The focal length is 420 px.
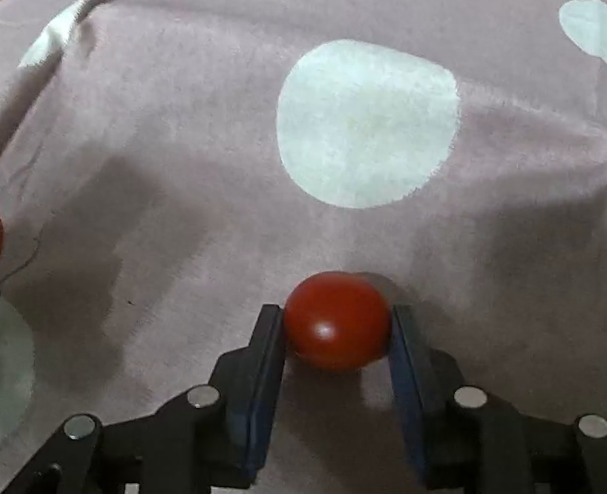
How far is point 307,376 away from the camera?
0.410 ft

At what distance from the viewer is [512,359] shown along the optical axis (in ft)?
0.356

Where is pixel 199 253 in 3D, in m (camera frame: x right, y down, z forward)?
(-0.038, 0.003, 0.148)

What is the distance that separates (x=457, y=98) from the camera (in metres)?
0.132

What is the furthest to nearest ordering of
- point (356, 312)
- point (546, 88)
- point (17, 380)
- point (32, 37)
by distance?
1. point (32, 37)
2. point (546, 88)
3. point (17, 380)
4. point (356, 312)

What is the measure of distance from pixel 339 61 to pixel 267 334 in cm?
10.0

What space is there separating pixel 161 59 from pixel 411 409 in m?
0.169

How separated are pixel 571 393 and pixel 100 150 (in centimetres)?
20.3

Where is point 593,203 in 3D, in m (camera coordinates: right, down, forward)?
(0.094, -0.013, 0.111)

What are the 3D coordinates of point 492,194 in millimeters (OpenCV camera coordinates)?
(65, -18, 133)

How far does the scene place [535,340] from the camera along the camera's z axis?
4.23 inches

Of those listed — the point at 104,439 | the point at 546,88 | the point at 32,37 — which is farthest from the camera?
the point at 32,37

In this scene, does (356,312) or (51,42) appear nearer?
(356,312)

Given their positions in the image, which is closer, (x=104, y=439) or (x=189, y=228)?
(x=104, y=439)

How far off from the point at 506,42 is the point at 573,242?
12.2cm

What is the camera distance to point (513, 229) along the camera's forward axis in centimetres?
12.6

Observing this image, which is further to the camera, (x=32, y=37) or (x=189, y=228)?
(x=32, y=37)

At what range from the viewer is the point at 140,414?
0.126 metres

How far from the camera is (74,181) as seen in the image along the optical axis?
0.554 feet

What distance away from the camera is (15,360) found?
13.6cm

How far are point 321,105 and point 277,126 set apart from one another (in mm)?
20

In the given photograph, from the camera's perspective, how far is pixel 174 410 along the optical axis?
78 millimetres

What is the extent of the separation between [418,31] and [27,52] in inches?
8.28
